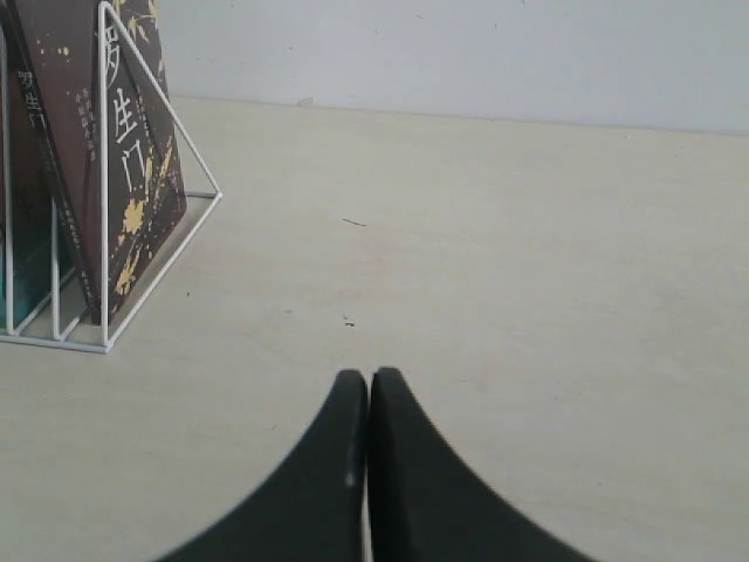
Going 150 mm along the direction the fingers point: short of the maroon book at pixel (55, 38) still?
yes

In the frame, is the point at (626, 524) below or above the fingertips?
The point at (626, 524) appears below the fingertips in the frame.

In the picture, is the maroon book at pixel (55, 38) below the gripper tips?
No.

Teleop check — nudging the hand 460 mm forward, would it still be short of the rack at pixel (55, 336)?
no

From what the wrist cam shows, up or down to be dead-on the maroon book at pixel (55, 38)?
It's up.

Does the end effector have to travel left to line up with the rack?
yes

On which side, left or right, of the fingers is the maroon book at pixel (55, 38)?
That's left.

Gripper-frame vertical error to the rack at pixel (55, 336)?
The gripper should go 107 mm down.

